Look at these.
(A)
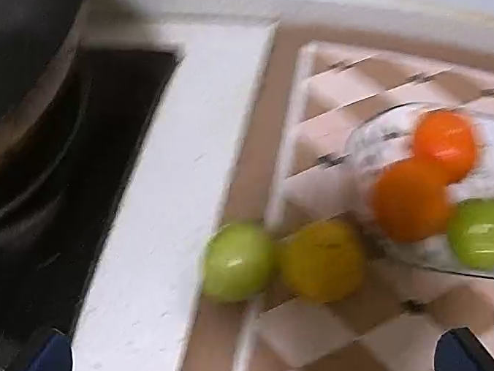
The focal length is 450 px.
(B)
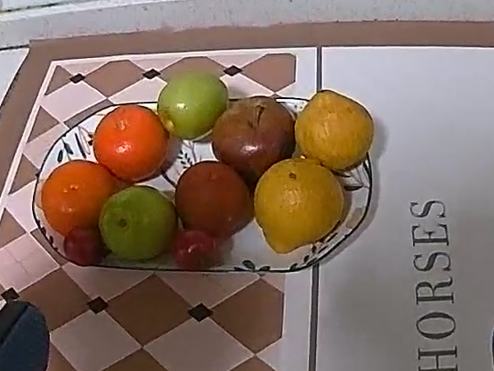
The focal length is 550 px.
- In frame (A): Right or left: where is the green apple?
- Right
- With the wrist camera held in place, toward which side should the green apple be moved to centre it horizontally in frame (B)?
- Right
